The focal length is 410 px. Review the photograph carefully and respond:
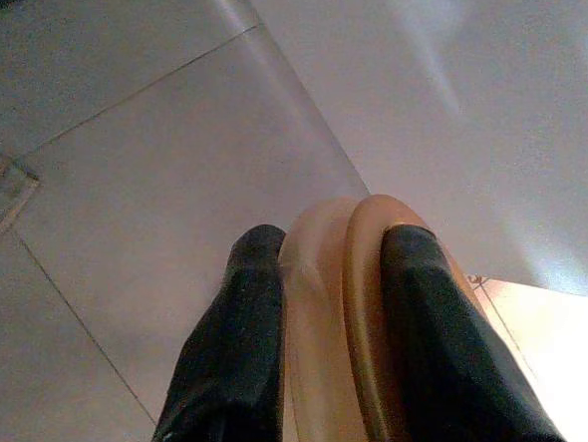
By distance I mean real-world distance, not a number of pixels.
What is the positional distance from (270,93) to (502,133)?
0.462m

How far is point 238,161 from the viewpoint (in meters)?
0.708

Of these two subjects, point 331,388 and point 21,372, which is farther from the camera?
point 21,372

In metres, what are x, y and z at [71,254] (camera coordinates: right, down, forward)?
(-0.356, 0.054, 0.652)

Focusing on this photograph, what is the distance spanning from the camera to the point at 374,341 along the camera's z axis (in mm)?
71

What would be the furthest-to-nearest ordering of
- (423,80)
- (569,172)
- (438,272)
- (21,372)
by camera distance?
(21,372) > (423,80) > (569,172) > (438,272)

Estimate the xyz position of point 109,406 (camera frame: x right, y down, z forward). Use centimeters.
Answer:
(-29.6, 29.7, 65.0)

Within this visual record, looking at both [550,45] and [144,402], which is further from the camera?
[144,402]

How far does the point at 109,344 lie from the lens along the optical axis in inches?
25.75

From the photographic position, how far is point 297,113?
0.731 meters

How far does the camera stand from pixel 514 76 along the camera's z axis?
29.8 centimetres

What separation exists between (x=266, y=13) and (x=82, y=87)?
329 millimetres

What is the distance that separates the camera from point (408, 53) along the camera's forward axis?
0.403 metres

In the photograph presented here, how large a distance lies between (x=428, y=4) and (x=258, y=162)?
425mm

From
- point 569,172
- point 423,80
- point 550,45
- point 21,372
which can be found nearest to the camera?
point 550,45

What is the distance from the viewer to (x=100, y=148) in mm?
671

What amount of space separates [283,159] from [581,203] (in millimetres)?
481

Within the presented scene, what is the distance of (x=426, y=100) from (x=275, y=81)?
36.9 centimetres

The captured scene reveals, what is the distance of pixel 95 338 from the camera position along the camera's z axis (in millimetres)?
652

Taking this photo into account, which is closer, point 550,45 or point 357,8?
point 550,45

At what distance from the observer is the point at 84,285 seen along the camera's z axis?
2.143 ft

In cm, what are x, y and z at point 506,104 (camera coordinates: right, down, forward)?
(17.2, -9.4, 32.4)
